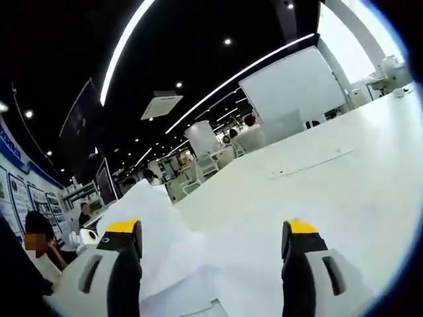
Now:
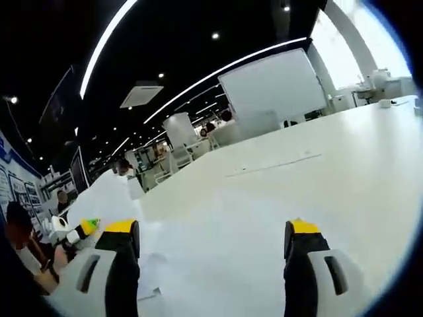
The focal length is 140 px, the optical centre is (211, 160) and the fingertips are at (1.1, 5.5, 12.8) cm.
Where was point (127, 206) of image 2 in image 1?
[168, 216]
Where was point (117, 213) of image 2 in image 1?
[157, 224]
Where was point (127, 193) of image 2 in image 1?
[169, 202]
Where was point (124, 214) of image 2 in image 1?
[166, 224]
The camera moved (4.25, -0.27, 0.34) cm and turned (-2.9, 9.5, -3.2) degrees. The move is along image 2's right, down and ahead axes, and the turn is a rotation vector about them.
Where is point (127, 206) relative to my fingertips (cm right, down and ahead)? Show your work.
Match in image 1: (168, 216)
Lens distortion: too large to triangulate
Estimated depth ~ 25.3 cm
Right of the camera ~ -18.6 cm
Down from the camera ~ 10.1 cm
From the fingertips = (right, down, depth) - fingertips = (-18.6, 10.1, 25.3) - (1.1, 5.5, 12.8) = (-19.7, 4.6, 12.5) cm
Is that point where the fingertips would close? no
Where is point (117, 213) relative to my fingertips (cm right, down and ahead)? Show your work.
Match in image 1: (157, 224)
Lens distortion: too large to triangulate
Estimated depth ~ 23.3 cm
Right of the camera ~ -20.3 cm
Down from the camera ~ 11.5 cm
From the fingertips = (right, down, depth) - fingertips = (-20.3, 11.5, 23.3) - (1.1, 5.5, 12.8) = (-21.4, 6.0, 10.5) cm
Is that point where the fingertips would close? no
